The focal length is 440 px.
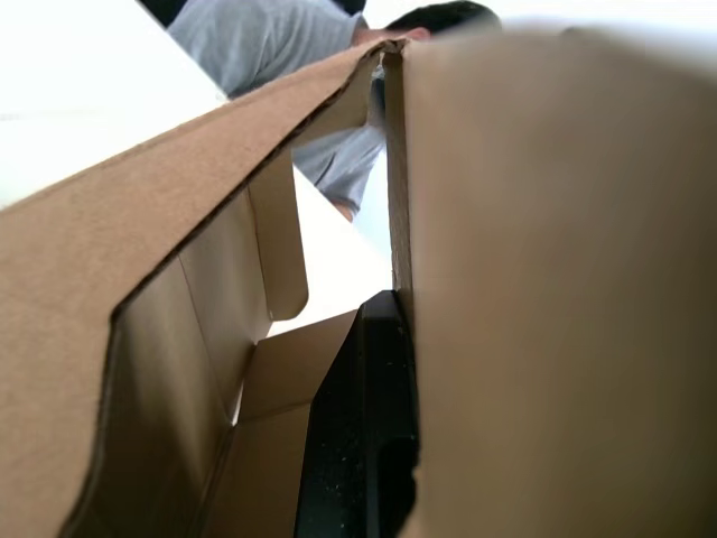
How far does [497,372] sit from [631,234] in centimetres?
2.8

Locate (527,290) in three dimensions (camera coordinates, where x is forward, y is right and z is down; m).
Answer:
(0.067, 0.025, 0.004)

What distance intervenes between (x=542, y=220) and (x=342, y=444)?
46 mm

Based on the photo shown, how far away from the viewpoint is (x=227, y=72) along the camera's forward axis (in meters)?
0.81

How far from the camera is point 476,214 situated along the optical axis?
74 millimetres

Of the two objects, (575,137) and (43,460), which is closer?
(43,460)

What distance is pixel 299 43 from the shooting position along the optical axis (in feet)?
2.68

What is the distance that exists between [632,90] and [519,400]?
6.3cm

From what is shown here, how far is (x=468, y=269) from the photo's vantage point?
73 mm

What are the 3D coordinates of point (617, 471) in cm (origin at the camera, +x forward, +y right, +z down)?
(5.7, 3.4, 2.7)

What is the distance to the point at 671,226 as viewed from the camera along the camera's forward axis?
64 millimetres

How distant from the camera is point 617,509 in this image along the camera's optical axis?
0.06m

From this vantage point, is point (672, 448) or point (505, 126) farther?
point (505, 126)

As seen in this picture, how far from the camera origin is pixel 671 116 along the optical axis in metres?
0.08

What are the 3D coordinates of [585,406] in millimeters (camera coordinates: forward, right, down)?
(59, 30, 19)

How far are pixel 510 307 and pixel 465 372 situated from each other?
0.01 m

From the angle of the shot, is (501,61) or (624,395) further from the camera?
(501,61)

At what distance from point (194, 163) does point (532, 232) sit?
0.164 ft

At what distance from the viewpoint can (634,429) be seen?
0.06 meters

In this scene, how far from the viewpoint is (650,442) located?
55mm

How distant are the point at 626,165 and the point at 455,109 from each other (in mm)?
30
